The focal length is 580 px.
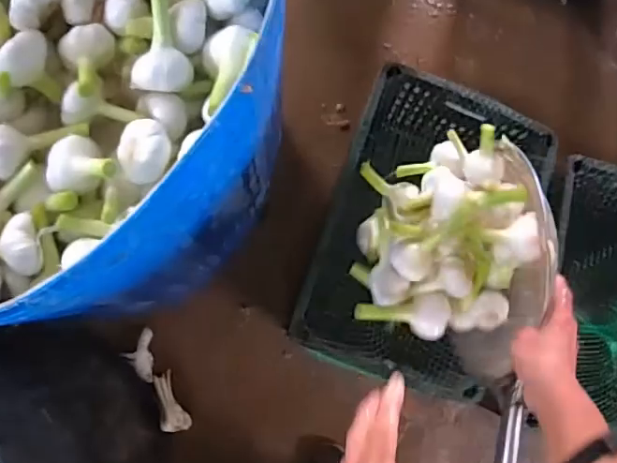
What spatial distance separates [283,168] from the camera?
3.509 ft

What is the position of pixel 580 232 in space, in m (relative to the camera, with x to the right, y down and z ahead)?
(0.433, -0.002, 0.847)

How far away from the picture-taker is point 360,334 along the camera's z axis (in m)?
0.843

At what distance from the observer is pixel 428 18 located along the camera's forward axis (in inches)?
44.22

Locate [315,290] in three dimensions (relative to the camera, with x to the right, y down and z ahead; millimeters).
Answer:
(11, 87, 844)

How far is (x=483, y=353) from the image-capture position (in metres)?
0.664

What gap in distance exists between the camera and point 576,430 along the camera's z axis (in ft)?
1.319

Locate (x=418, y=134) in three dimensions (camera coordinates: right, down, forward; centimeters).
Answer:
(17.2, -15.4, 88.8)

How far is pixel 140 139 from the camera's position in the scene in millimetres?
510

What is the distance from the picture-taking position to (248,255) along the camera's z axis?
3.362ft

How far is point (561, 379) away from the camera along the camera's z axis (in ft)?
1.451

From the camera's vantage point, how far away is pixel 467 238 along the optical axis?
0.666 meters
